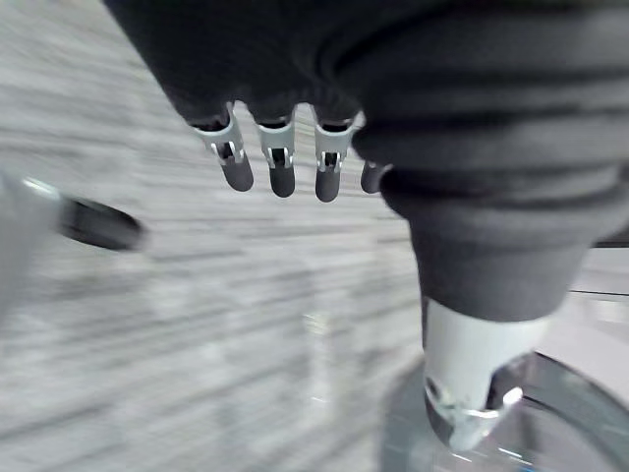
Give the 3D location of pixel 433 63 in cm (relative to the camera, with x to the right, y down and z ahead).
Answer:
(1.8, -2.9, 4.6)

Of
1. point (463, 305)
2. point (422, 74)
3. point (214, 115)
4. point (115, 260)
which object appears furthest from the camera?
point (115, 260)

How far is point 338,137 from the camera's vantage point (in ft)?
0.463

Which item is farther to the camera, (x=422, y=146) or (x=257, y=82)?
(x=257, y=82)

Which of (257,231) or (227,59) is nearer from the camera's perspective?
(227,59)

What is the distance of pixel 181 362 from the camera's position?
59.1cm

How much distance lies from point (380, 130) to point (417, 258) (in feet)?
0.117

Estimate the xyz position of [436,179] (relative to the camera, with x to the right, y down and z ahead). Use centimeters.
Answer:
(2.2, -1.3, 5.8)

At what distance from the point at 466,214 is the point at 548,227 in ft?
0.047

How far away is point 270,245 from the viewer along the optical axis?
2.196 ft

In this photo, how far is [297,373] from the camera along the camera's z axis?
0.747m

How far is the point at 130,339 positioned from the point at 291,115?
587 millimetres

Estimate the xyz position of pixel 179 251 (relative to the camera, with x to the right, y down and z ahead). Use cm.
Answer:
(-28.5, 0.9, 59.5)

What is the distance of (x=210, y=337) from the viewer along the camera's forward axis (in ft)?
2.041

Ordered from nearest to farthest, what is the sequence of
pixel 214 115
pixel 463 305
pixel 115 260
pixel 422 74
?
pixel 422 74 < pixel 463 305 < pixel 214 115 < pixel 115 260

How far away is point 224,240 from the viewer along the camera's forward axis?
0.637 m

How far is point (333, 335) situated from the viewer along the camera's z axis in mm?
759

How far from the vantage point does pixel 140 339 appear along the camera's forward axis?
559mm

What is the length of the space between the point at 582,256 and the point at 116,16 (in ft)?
0.394

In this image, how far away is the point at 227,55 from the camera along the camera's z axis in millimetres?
75

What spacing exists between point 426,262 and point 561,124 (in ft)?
0.123

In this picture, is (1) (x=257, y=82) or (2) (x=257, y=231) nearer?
(1) (x=257, y=82)
